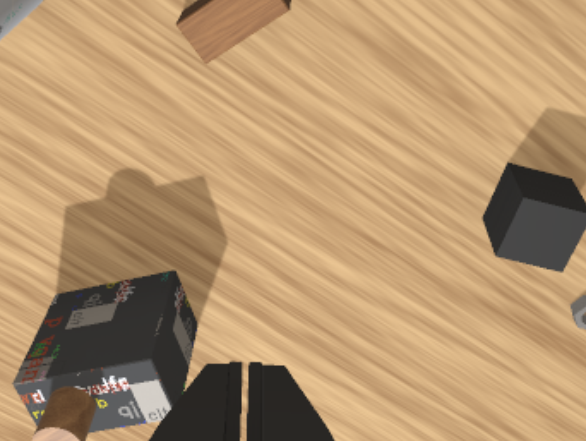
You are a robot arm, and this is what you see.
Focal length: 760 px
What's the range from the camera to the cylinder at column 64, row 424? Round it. It's about 42 centimetres away.
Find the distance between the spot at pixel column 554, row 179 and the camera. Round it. About 45 centimetres.
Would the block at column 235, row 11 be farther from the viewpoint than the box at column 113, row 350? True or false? false
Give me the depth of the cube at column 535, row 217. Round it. Around 43 centimetres.
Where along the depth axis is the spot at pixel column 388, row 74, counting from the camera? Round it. About 43 centimetres.
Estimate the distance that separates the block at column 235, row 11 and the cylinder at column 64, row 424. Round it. The distance is about 24 centimetres.
